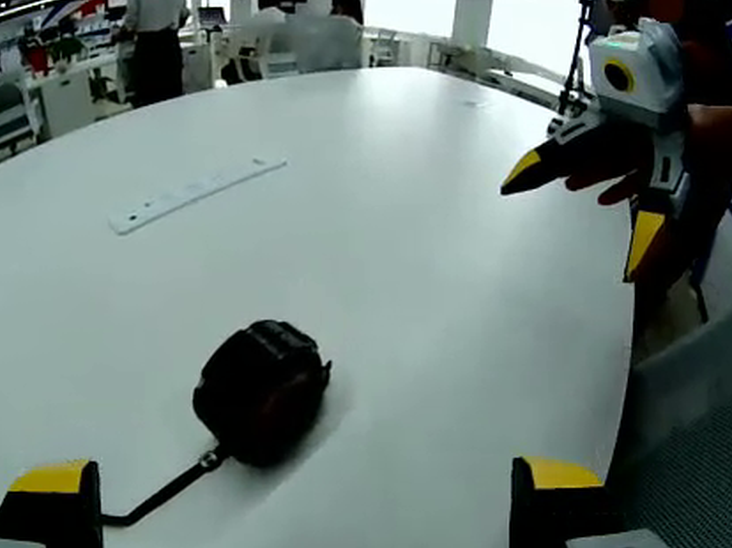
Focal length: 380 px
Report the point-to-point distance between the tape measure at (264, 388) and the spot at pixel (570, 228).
21.7 inches
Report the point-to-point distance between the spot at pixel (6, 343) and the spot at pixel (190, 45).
145.0 inches
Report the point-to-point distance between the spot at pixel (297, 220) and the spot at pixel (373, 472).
12.2 inches
